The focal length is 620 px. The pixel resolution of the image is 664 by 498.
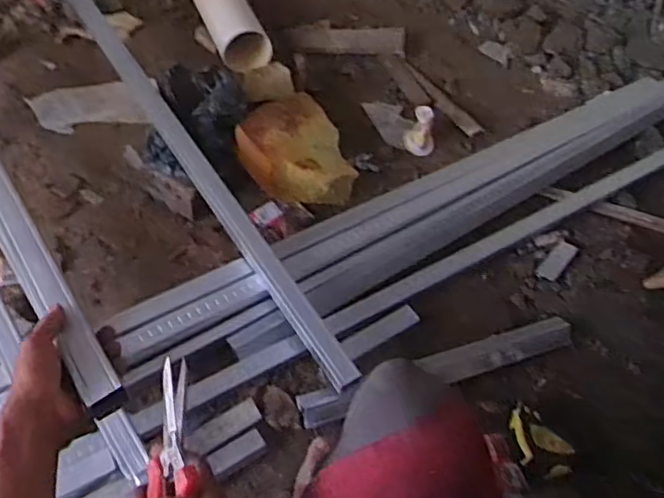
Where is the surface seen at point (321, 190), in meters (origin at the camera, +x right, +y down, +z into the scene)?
(-0.020, -0.110, 1.156)

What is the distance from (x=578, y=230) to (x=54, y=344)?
993 mm

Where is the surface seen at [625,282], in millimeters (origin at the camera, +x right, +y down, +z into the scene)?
(506, 58, 1063)

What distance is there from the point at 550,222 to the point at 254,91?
67.9 cm

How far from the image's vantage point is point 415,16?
1596mm

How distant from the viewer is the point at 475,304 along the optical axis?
112.5cm

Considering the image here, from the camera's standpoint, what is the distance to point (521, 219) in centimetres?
127.0

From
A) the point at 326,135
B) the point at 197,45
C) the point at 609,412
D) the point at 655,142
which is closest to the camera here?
the point at 609,412

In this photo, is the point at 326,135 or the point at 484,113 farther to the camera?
the point at 484,113

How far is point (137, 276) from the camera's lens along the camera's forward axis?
109.7cm

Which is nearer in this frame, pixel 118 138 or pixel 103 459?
pixel 103 459

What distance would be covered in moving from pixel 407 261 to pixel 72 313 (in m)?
0.794

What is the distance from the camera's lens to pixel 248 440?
0.880 m

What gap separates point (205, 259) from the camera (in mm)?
1113

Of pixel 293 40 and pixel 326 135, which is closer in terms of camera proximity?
pixel 326 135

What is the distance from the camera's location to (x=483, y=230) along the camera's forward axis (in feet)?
4.224

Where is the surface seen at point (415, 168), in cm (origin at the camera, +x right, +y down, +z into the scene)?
(18.0, -17.4, 133.3)

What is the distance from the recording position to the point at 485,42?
5.064 ft

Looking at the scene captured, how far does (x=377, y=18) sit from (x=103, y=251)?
0.924 m

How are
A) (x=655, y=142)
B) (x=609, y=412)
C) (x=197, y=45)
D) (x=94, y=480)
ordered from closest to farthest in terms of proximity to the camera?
(x=94, y=480), (x=609, y=412), (x=655, y=142), (x=197, y=45)

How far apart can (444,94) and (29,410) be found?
116.8cm

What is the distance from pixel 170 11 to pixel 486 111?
2.801 feet

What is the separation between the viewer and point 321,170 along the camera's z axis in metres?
1.136
